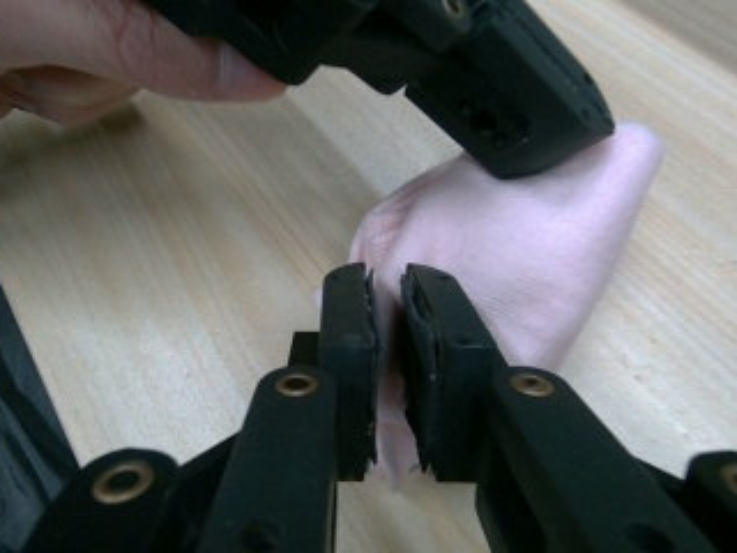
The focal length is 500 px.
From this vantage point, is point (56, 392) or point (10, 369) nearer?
point (56, 392)

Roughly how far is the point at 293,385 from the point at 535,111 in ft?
0.23

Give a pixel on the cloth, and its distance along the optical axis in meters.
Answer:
(528,256), 0.105 meters

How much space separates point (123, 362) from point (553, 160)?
0.388 ft

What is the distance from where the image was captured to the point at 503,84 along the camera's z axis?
96 millimetres

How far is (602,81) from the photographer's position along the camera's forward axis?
6.18 inches

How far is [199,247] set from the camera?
0.14 metres

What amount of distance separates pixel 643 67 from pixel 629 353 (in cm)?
9.2

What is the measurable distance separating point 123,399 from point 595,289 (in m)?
0.12

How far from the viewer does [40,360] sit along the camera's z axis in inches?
5.25

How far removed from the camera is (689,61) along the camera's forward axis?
157mm

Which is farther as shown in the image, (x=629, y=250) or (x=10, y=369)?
(x=10, y=369)

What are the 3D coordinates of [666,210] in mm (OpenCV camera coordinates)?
(80, -18, 138)

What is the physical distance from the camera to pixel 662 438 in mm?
116

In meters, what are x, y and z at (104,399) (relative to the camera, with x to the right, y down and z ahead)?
(-0.070, 0.033, 0.128)

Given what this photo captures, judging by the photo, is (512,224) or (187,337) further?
(187,337)

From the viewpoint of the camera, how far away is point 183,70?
0.09 m

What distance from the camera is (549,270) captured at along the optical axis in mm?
104
